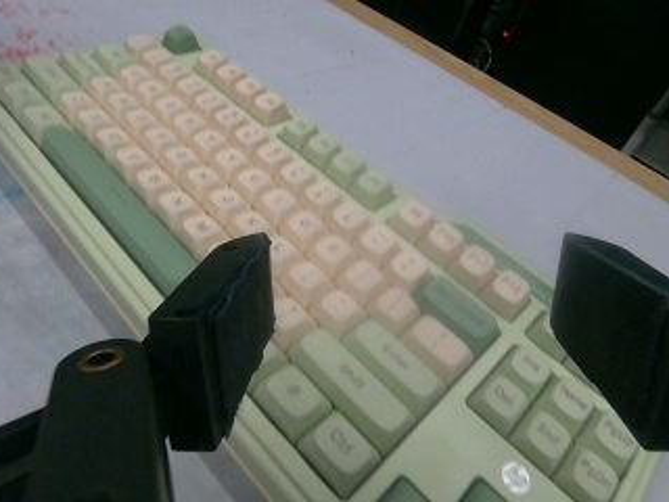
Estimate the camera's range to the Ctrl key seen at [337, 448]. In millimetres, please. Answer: 144
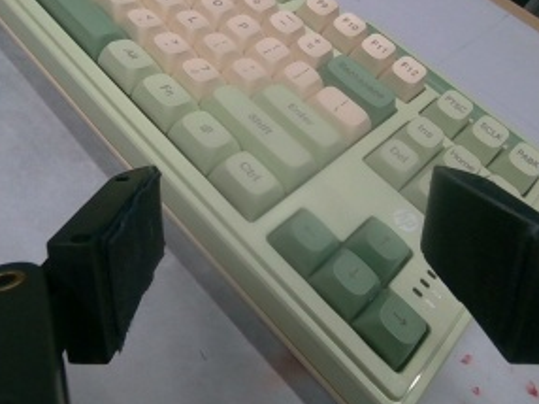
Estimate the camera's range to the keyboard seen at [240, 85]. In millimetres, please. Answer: 171
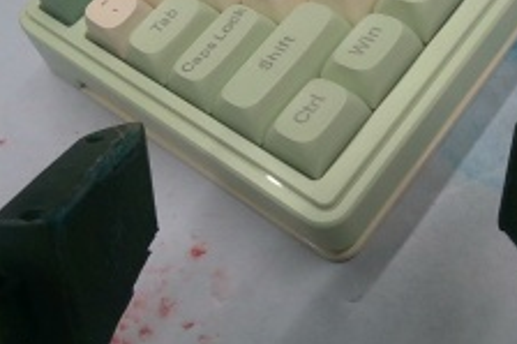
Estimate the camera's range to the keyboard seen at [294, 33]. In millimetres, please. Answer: 132
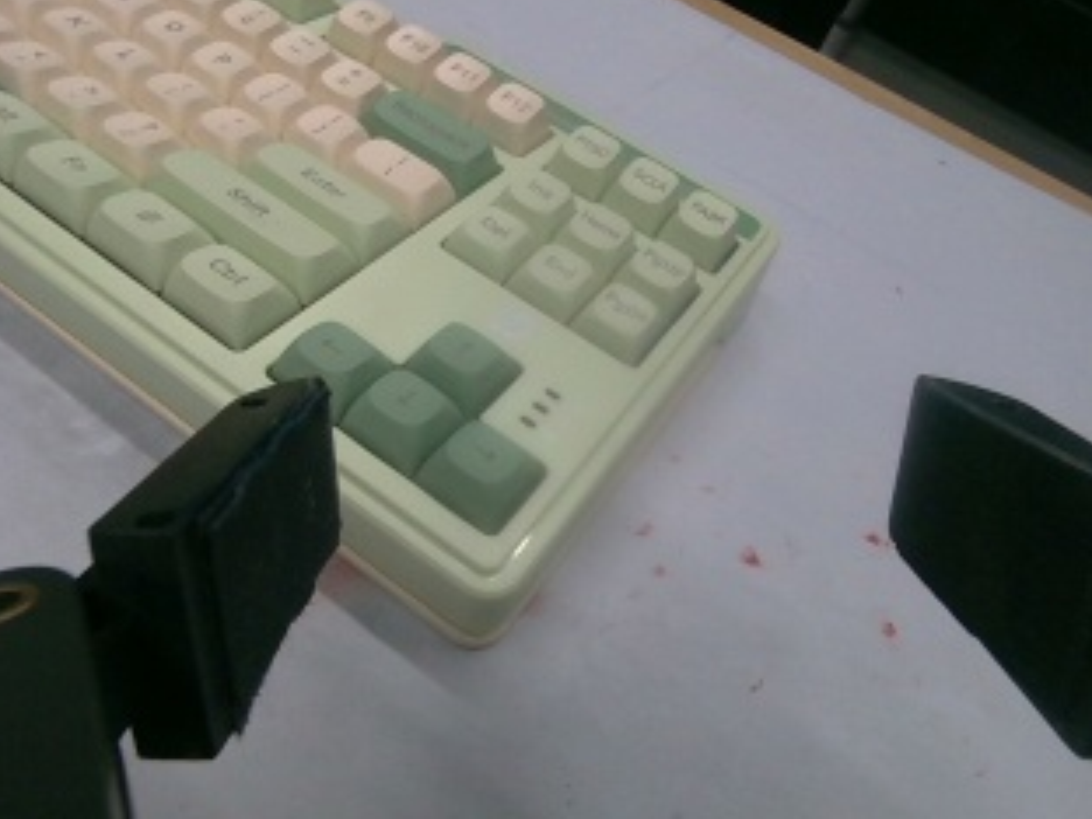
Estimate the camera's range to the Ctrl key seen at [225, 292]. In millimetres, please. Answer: 155
